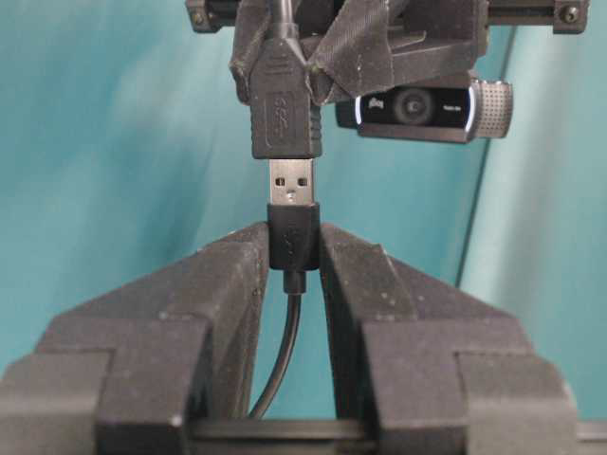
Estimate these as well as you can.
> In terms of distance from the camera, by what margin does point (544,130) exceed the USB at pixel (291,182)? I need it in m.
0.500
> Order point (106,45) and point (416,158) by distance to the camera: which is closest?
point (106,45)
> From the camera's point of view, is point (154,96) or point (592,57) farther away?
point (592,57)
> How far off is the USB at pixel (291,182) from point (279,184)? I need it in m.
0.004
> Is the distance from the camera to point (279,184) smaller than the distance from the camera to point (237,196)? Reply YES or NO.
YES
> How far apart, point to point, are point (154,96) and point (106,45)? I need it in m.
0.034
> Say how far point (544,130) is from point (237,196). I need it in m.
0.437
